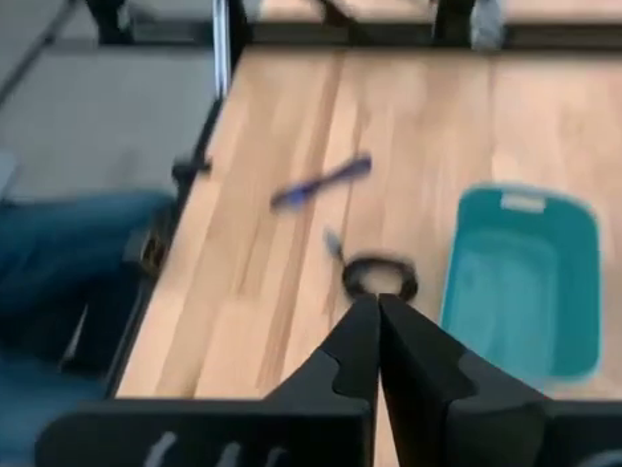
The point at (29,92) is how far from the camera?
It's about 85.7 in away.

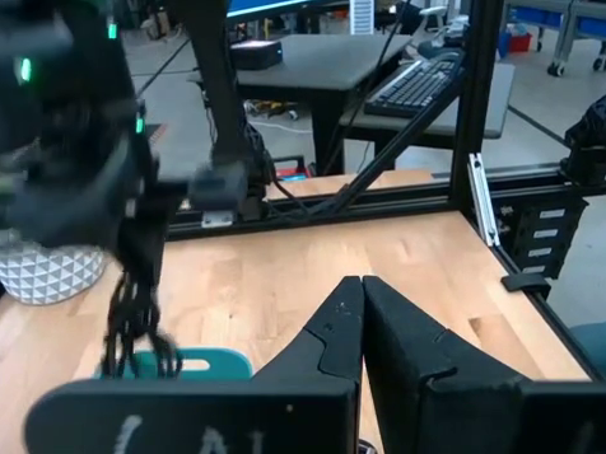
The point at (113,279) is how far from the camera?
It's about 25.1 in away.

